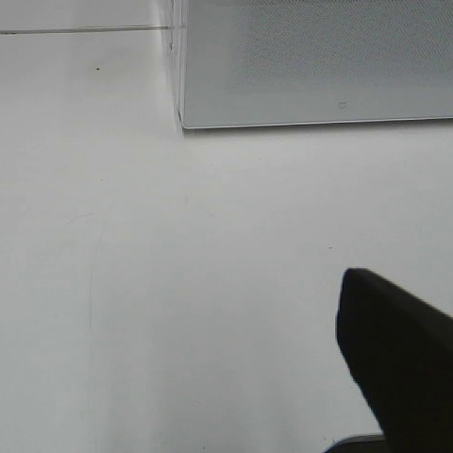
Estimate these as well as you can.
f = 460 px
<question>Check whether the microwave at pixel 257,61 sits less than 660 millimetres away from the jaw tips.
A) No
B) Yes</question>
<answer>B</answer>
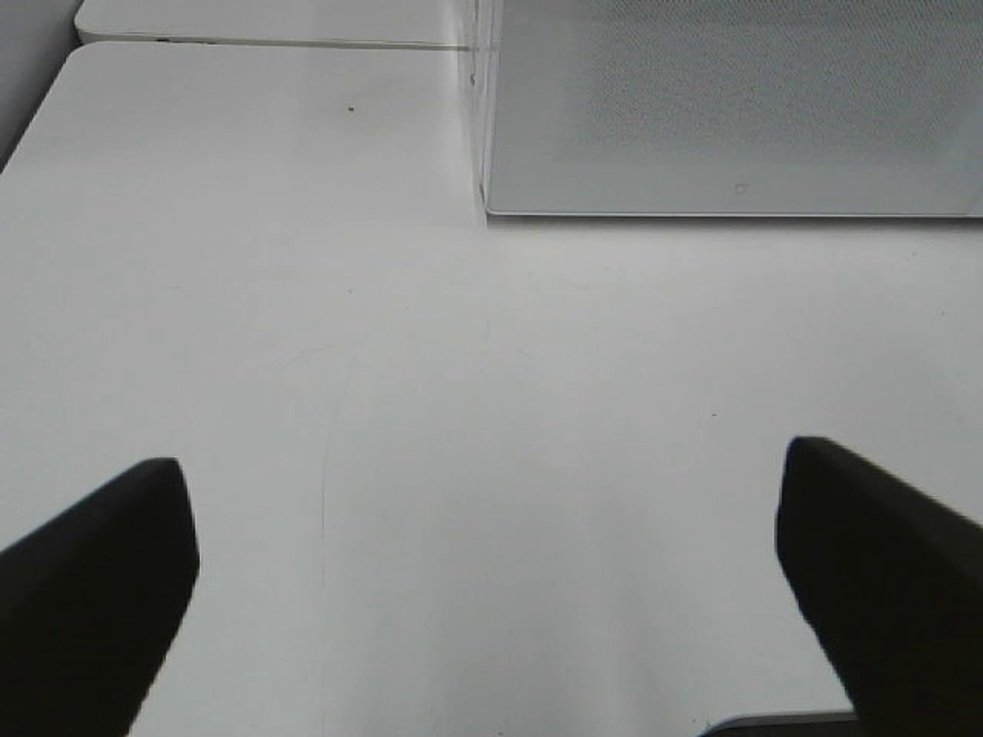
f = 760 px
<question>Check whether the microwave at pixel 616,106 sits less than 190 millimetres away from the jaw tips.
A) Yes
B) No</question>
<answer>B</answer>
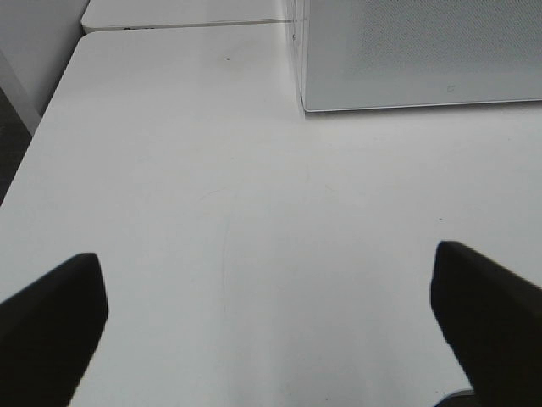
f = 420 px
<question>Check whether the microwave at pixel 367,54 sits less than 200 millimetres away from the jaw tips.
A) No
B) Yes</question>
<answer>A</answer>
